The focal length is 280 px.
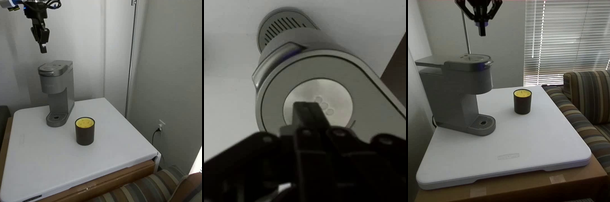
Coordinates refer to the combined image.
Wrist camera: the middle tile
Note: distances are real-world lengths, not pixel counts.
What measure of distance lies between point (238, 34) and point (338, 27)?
0.192 metres

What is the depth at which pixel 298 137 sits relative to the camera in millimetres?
126

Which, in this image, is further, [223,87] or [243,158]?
[223,87]

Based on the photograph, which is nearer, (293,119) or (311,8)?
(293,119)

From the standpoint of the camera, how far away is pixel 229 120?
0.601m

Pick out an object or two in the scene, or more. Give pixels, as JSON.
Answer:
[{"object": "lid", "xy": [366, 103]}]

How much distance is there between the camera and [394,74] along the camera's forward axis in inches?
35.52

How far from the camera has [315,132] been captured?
13.2 cm

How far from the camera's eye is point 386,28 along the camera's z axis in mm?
566

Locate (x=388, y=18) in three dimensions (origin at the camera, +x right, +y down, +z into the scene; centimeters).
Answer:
(15.5, -15.6, 55.9)

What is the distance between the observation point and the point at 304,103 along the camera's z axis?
6.63 inches

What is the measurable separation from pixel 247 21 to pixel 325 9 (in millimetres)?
145

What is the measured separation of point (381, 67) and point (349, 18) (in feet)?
0.415

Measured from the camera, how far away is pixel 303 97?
0.783 feet

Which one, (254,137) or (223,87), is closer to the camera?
(254,137)

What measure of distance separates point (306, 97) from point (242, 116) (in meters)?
0.390

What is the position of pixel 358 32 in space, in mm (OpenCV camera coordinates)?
(101, -133, 560)

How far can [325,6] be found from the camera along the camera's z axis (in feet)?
1.728
